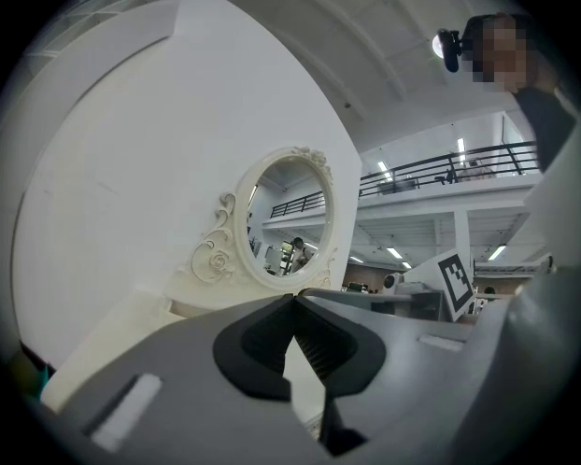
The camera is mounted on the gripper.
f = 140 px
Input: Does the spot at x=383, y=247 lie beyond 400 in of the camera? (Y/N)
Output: N
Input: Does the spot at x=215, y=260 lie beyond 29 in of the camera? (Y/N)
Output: N
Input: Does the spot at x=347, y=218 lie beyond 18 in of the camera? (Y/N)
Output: Y
